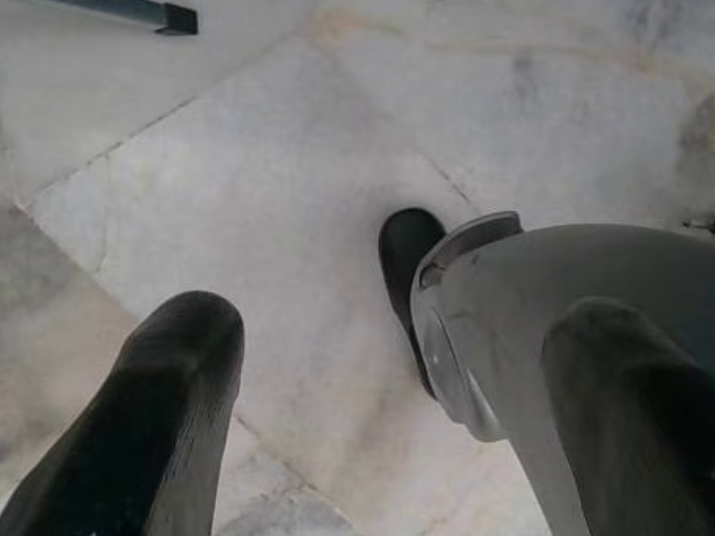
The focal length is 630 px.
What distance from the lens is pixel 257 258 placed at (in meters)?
0.602

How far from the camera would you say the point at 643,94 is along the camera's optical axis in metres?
0.586

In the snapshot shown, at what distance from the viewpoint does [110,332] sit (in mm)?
608

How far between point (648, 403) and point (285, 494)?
0.602 metres

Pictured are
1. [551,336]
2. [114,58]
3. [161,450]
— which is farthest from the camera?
[114,58]

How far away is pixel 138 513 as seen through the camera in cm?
5.5

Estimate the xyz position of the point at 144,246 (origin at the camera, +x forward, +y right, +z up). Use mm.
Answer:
(599, -200, 20)

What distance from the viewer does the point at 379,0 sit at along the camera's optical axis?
575 mm

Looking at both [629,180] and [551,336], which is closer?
[551,336]

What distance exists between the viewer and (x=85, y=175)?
591 millimetres

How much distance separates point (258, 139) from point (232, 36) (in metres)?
0.092

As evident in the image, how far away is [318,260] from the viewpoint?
0.602 metres

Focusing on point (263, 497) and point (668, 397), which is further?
point (263, 497)

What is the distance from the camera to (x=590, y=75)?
22.99 inches

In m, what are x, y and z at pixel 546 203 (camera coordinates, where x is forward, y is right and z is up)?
(0.597, 0.175, 0.059)

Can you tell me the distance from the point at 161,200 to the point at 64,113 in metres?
0.117

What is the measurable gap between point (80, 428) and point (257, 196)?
54.3 cm

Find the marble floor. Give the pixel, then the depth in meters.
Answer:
[237,163], 0.592 meters
